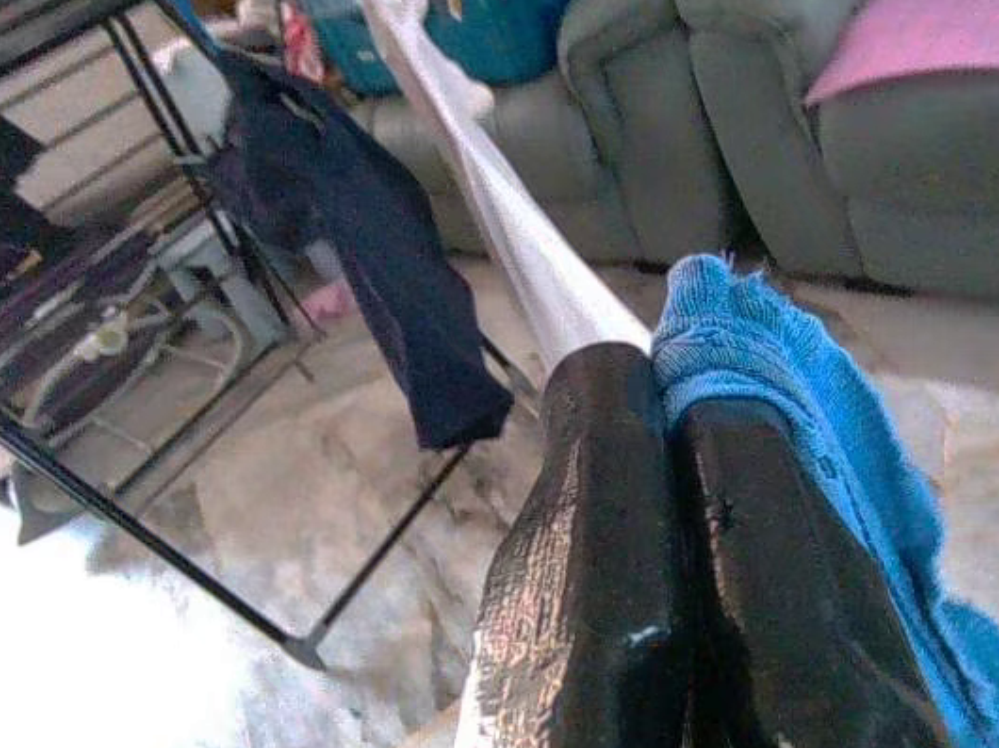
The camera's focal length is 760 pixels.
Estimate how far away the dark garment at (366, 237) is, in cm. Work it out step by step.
Real span ≈ 37.3 cm
Endpoints: (241, 55), (500, 431)
Span in the image = √((500 − 241)² + (431 − 55)²) = 457 px
Depth = focal length × real span ÷ span in the image = 760 × 37.3 ÷ 457 = 62.0 cm
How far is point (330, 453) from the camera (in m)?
1.441
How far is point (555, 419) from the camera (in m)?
0.087
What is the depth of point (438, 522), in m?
1.210
